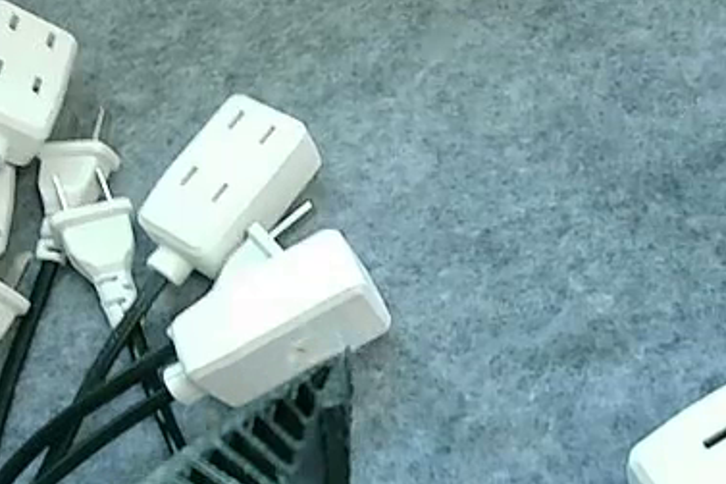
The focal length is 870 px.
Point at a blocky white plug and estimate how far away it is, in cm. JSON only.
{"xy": [280, 317], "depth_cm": 21.6}
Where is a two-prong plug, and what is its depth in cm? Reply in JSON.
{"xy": [93, 234], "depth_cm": 26.7}
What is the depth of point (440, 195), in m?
0.278
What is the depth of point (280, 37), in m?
0.317
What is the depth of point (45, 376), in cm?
26.7
